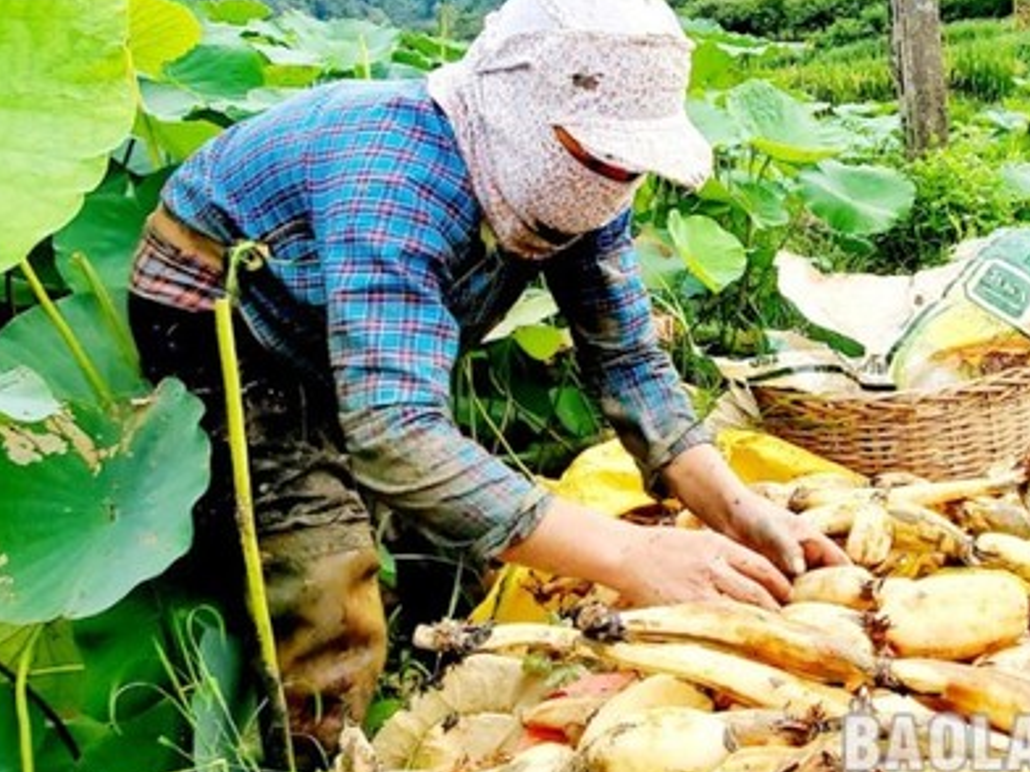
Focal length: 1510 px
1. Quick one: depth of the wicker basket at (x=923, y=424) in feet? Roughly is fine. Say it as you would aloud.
six feet
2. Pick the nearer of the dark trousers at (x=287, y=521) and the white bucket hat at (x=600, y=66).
the white bucket hat
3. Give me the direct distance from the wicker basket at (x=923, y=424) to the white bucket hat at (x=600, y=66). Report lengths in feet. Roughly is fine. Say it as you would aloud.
two feet
